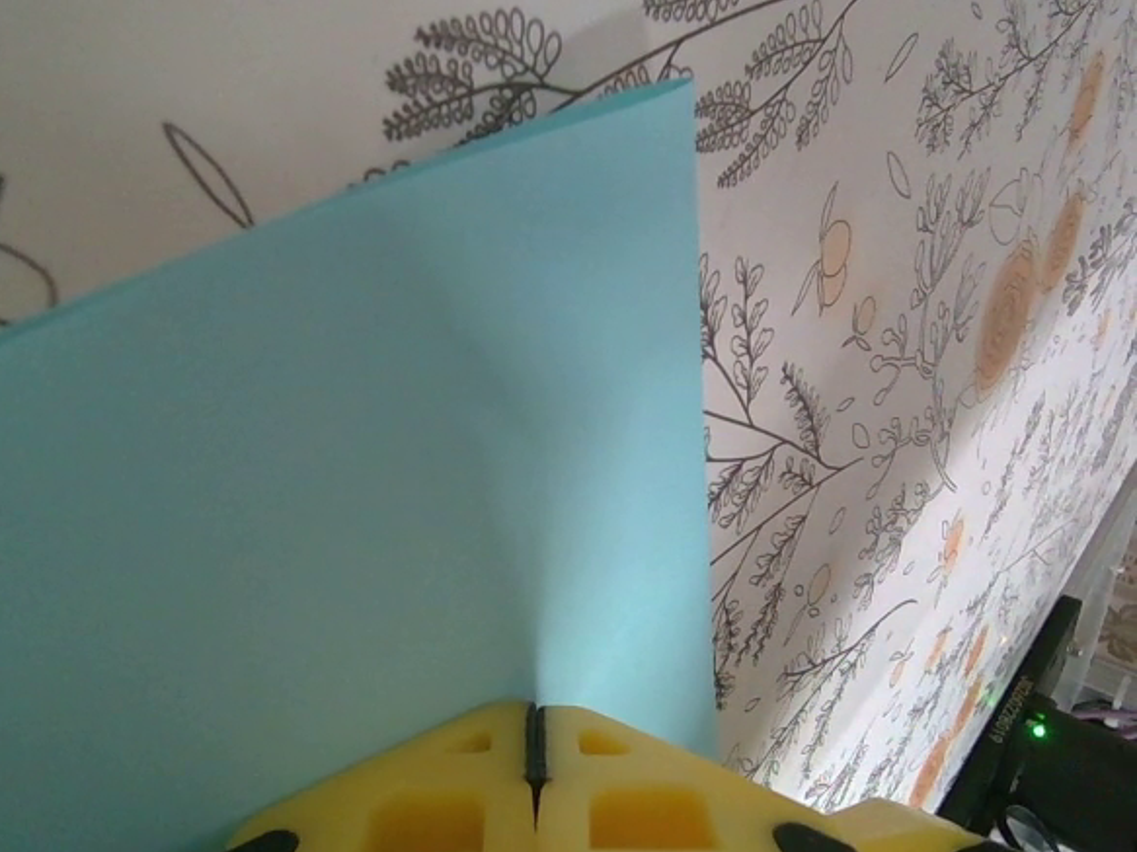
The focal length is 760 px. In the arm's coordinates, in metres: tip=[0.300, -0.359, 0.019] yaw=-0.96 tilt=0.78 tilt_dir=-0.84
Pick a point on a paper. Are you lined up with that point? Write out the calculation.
Paper: at (279, 544)
Spot straight below the gripper: (526, 737)
Offset right in the picture: about -0.028 m
Offset up in the picture: about 0.038 m
Picture right, in the arm's axes = (cos(yaw), sin(yaw)) = (cos(-0.96), sin(-0.96)) = (0.574, -0.819)
Picture up, in the arm's axes = (-sin(yaw), cos(yaw)) = (0.819, 0.574)
Move = offset right * picture right + offset up * picture up = -0.028 * (0.574, -0.819) + 0.038 * (0.819, 0.574) = (0.015, 0.045) m
Target = tip + move = (0.300, -0.359) + (0.015, 0.045) = (0.315, -0.314) m
Length of the move = sqrt(0.015^2 + 0.045^2) = 0.047 m
Lined up (within 0.02 m)? 0.047 >= 0.02, so no
